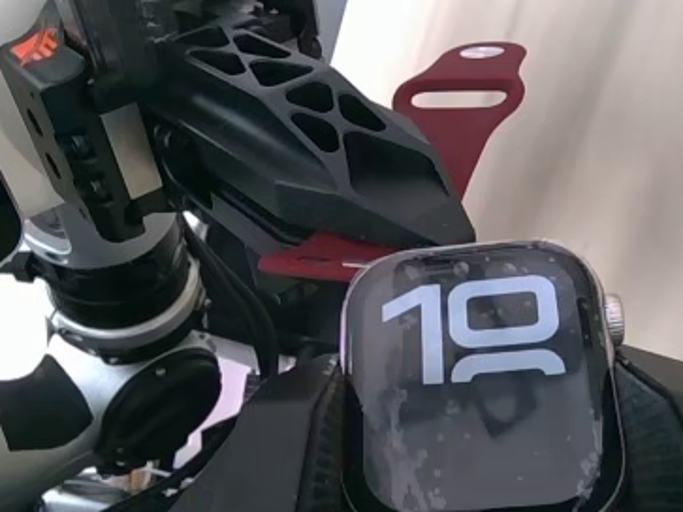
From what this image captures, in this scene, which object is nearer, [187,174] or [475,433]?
[475,433]

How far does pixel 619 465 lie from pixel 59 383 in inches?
10.69

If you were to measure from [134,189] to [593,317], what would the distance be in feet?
0.325

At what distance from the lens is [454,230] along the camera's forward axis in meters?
0.126

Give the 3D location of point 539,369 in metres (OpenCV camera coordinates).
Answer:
(0.024, 0.014, 0.090)

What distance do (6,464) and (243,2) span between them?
21.9 cm

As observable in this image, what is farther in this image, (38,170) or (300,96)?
(38,170)

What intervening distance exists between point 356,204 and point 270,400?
40 millimetres

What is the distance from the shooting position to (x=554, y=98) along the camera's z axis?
0.245 m

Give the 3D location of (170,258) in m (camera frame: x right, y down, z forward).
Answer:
(-0.065, 0.001, 0.292)

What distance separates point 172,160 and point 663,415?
0.103m

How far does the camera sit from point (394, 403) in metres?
0.092

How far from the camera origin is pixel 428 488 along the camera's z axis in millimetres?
87

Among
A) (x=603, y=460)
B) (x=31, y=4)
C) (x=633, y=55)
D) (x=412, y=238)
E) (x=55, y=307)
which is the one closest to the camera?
(x=603, y=460)

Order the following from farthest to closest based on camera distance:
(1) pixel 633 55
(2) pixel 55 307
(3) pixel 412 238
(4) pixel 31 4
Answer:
(2) pixel 55 307
(1) pixel 633 55
(4) pixel 31 4
(3) pixel 412 238

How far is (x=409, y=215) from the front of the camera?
0.119 m

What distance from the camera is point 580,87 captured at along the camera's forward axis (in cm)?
23.1

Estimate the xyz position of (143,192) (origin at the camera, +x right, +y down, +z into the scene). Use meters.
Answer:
(-0.040, -0.013, 0.156)

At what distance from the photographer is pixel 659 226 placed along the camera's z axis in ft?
0.589

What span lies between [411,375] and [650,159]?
0.126 m

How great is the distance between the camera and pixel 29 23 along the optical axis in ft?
0.506

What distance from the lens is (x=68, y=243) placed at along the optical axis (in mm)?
267

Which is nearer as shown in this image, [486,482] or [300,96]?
[486,482]
